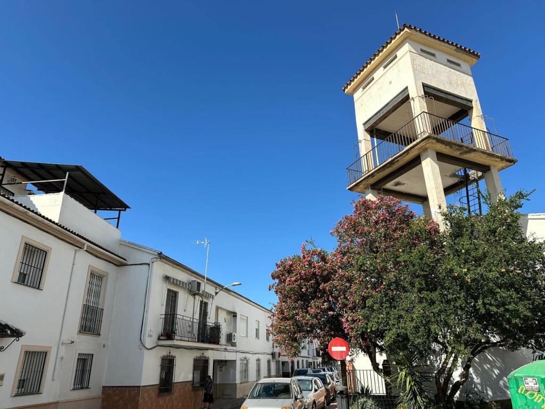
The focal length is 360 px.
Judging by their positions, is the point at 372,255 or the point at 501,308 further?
the point at 372,255

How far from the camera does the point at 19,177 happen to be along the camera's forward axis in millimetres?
16266

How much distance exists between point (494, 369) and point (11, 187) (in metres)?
20.3

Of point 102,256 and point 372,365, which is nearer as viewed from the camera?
point 372,365

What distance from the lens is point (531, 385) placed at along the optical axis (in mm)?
6520

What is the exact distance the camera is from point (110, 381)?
13.7 metres

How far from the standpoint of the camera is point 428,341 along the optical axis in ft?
28.1

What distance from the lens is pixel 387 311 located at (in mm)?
9359

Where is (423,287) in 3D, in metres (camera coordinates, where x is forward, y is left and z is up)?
(9.06, -3.81, -2.09)

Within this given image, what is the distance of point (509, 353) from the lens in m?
11.6

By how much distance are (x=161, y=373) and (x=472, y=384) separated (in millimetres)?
11701

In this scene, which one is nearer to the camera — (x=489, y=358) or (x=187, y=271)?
(x=489, y=358)

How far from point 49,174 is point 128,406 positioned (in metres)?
9.81

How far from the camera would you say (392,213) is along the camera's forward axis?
1184 centimetres

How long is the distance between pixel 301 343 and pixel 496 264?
678 cm

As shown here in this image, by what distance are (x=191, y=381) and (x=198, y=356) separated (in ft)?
4.40

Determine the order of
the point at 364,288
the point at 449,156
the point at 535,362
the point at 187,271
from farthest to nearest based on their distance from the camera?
the point at 187,271
the point at 449,156
the point at 364,288
the point at 535,362

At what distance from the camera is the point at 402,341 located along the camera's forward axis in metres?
9.07

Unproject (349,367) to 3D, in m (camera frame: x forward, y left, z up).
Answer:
(15.29, -3.28, -6.95)

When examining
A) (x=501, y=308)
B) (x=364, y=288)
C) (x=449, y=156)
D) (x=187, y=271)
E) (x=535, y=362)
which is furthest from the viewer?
(x=187, y=271)

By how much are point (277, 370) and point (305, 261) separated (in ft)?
79.8

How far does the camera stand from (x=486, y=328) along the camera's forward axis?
28.1 feet

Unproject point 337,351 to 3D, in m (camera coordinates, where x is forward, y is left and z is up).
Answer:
(10.04, -1.81, -4.10)
